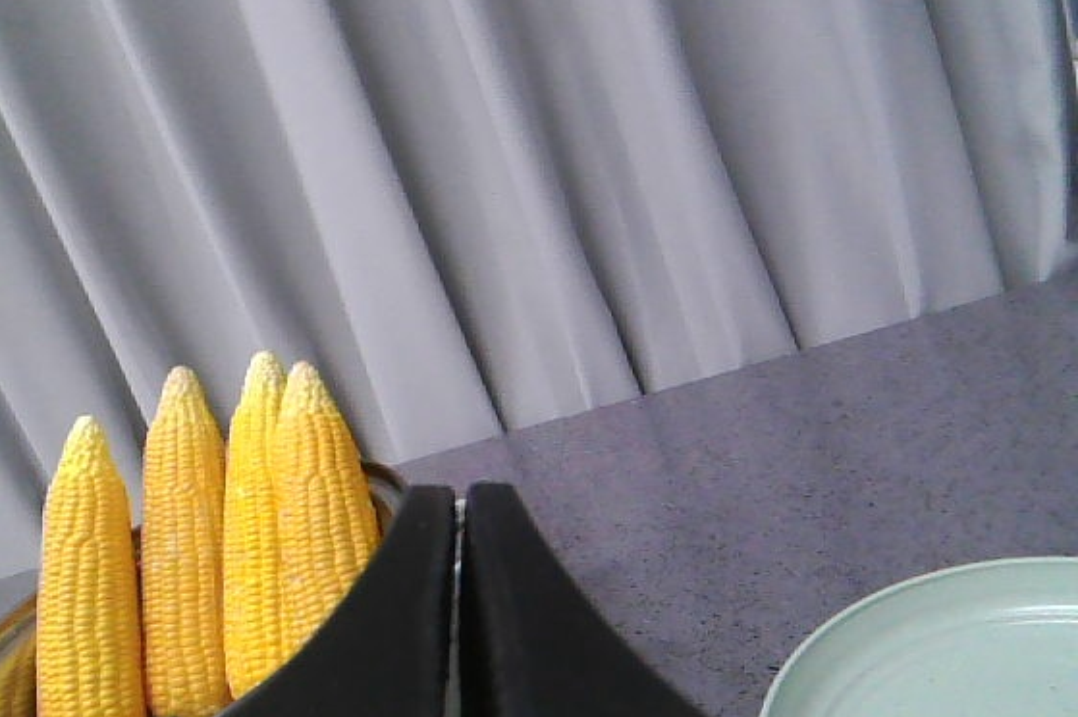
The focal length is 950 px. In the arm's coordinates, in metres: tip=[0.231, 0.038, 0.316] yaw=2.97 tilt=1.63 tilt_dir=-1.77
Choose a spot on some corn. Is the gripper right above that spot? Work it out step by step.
Corn: at (89, 665)
Going straight down, the gripper lands: below the picture
Offset right in the picture: about -0.240 m
Offset up in the picture: about 0.276 m
Picture right, in the arm's axes = (cos(yaw), sin(yaw)) = (cos(2.97), sin(2.97)) = (-0.985, 0.171)
Picture up, in the arm's axes = (-sin(yaw), cos(yaw)) = (-0.171, -0.985)
Move = offset right * picture right + offset up * picture up = -0.240 * (-0.985, 0.171) + 0.276 * (-0.171, -0.985) = (0.189, -0.313) m
Goal = tip + move = (0.231, 0.038) + (0.189, -0.313) = (0.420, -0.275) m
Length of the move = sqrt(0.189^2 + (-0.313)^2) = 0.366 m
Lined up (within 0.02 m)? 0.366 >= 0.02, so no
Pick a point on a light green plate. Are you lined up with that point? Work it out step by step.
Light green plate: at (930, 698)
Going straight down, the gripper lands: below the picture
Offset right in the picture: about 0.103 m
Offset up in the picture: about 0.213 m
Picture right, in the arm's axes = (cos(yaw), sin(yaw)) = (cos(2.97), sin(2.97)) = (-0.985, 0.171)
Picture up, in the arm's axes = (-sin(yaw), cos(yaw)) = (-0.171, -0.985)
Move = offset right * picture right + offset up * picture up = 0.103 * (-0.985, 0.171) + 0.213 * (-0.171, -0.985) = (-0.138, -0.192) m
Goal = tip + move = (0.231, 0.038) + (-0.138, -0.192) = (0.093, -0.154) m
Length of the move = sqrt((-0.138)^2 + (-0.192)^2) = 0.236 m
Lined up (within 0.02 m)? 0.236 >= 0.02, so no
